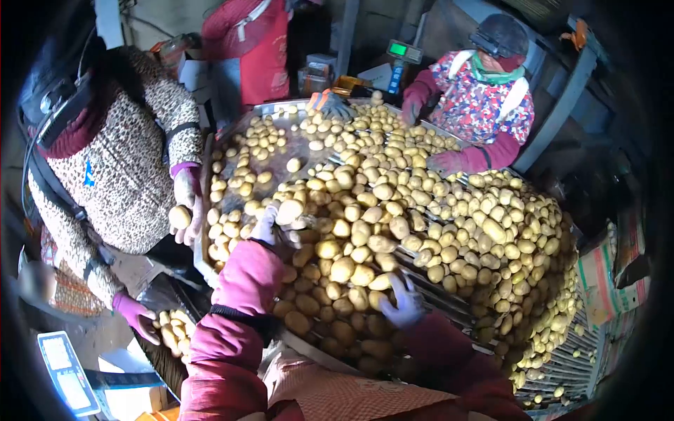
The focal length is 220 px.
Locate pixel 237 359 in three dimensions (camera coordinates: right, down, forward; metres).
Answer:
(-0.130, 0.214, 0.226)

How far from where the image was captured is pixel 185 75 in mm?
1377

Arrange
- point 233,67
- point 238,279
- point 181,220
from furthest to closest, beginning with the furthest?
point 233,67 > point 181,220 > point 238,279

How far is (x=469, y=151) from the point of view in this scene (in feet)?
2.202

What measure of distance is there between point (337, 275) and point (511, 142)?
803mm

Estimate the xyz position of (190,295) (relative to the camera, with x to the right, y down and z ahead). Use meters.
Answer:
(-0.461, 0.293, 0.557)

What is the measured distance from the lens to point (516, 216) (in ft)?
1.574

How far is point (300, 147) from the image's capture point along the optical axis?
29.17 inches

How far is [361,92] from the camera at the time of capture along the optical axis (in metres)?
1.376

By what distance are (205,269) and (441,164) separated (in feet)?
2.571

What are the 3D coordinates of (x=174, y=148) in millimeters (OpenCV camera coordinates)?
(-352, -132, 381)

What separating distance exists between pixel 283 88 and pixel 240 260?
1184 millimetres

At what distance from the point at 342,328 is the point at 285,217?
25.8 centimetres

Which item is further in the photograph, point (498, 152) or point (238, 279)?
point (498, 152)

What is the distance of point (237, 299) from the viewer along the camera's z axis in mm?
277

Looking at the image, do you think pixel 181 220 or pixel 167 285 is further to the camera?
pixel 167 285

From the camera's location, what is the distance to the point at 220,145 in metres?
0.709

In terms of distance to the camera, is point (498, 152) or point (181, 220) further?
point (498, 152)

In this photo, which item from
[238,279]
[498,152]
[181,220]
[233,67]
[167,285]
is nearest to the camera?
[238,279]

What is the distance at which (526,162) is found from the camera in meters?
0.822

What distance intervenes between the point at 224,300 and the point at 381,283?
33.0 cm

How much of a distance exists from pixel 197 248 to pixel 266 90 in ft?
3.182

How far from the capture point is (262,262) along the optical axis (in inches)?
12.50
